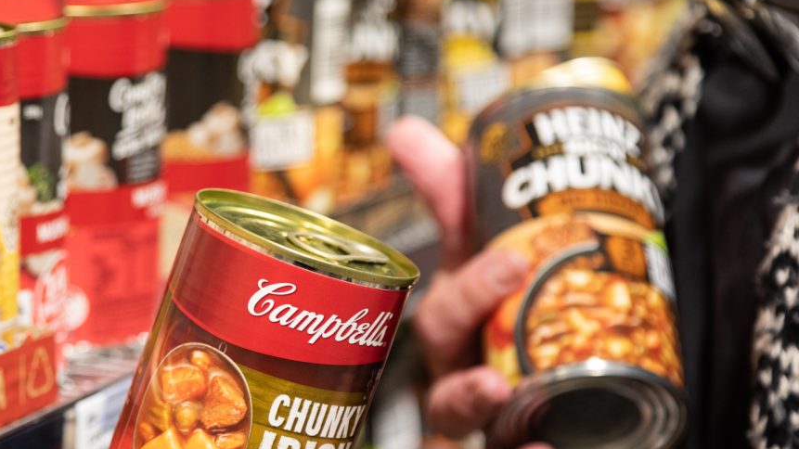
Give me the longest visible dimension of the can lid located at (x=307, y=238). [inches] around 2.6 in
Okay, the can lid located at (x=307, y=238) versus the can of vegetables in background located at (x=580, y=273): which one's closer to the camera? the can lid
